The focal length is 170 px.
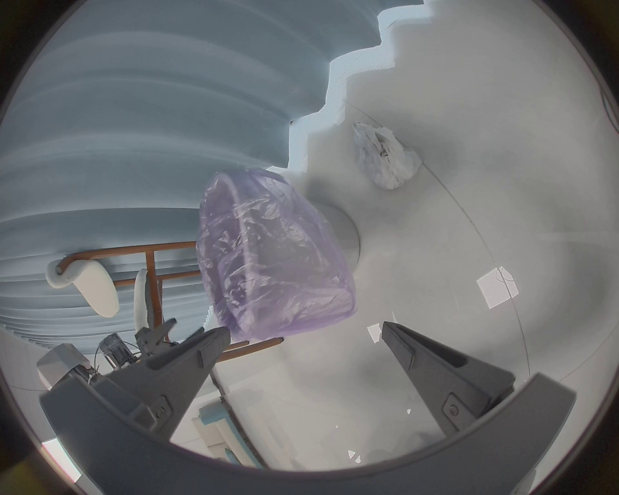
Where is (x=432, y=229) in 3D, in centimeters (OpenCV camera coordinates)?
(19.4, -2.8, 22.7)

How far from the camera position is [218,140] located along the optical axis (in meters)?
0.29

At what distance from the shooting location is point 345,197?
34.2cm

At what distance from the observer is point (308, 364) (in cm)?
44.7

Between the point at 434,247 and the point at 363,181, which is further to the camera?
the point at 363,181

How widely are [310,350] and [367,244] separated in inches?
13.60

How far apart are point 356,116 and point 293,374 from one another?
786mm

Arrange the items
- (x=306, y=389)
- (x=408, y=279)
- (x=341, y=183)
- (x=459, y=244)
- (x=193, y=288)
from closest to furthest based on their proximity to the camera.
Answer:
(x=459, y=244) < (x=408, y=279) < (x=341, y=183) < (x=306, y=389) < (x=193, y=288)

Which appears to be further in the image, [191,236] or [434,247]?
[191,236]

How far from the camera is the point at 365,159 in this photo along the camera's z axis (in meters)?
0.26

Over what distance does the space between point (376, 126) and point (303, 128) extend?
234mm

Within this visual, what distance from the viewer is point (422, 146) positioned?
221mm

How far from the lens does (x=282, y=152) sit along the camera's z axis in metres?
0.41

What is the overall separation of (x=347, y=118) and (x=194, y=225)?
21.42 inches

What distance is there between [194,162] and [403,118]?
50.7cm

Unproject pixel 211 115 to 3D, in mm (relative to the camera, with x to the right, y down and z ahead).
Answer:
(-210, -281, 267)

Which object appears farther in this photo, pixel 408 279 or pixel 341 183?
pixel 341 183

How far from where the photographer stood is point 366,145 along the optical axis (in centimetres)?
21.6

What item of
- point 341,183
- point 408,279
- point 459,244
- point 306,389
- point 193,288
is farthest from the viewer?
point 193,288

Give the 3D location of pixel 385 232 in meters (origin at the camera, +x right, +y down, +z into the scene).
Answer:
(0.137, -0.026, 0.285)

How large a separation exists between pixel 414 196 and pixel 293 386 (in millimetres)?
698

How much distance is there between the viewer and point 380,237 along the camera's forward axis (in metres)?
0.29

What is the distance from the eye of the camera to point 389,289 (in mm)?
283
